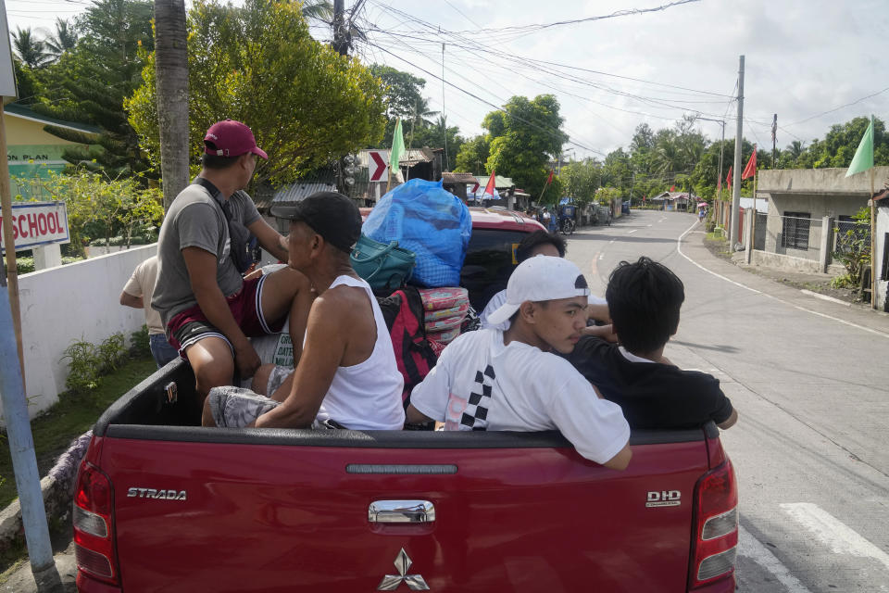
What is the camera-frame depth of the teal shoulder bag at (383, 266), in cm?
329.5
